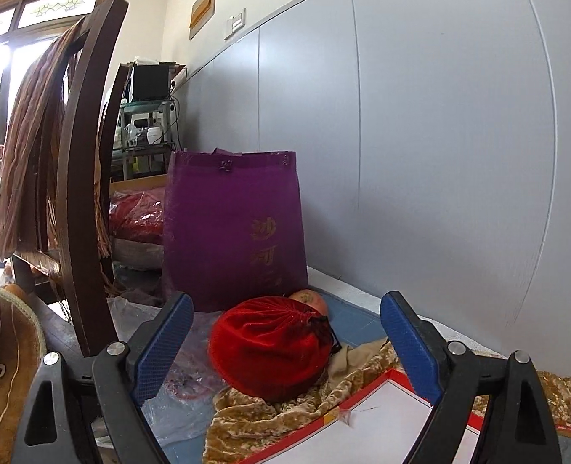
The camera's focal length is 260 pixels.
Q1. For this image, determine the depth of pixel (462, 285).
A1. 38.0 centimeters

Q2. For this image, determine the depth of pixel (253, 433).
A2. 22.7 centimeters

Q3. For this image, determine the depth of pixel (197, 54).
A3. 110.6 centimeters

Q4. For this image, determine the depth of pixel (275, 276).
A4. 44.6 centimeters

Q5. For this image, determine the depth of pixel (80, 99).
A5. 19.0 centimeters

Q6. For this image, determine the depth of pixel (327, 444).
A6. 23.2 centimeters

Q7. distance from camera to pixel (345, 70)?
A7. 47.8 centimeters

